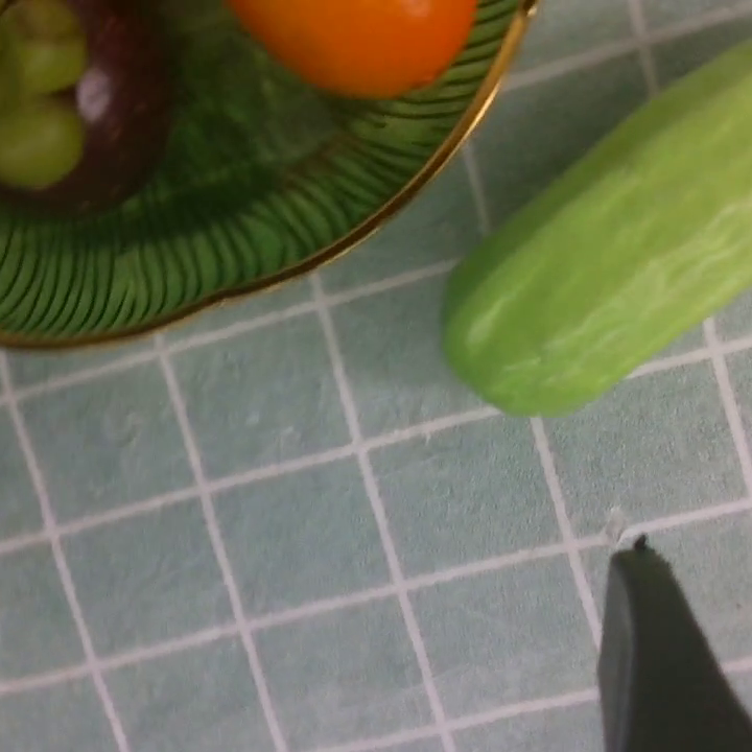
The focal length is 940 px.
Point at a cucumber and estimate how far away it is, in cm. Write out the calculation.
Position in the image: (724, 175)
Endpoints: (628, 118), (751, 284)
Size in the image = √((751 - 628)² + (284 - 118)²) = 207 px
Physical size ≈ 4.5 cm
Depth = focal length × physical size / size in the image = 940 × 4.5 / 207 = 20.4 cm
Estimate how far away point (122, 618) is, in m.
0.28
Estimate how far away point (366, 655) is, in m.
0.27
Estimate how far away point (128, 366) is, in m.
0.27
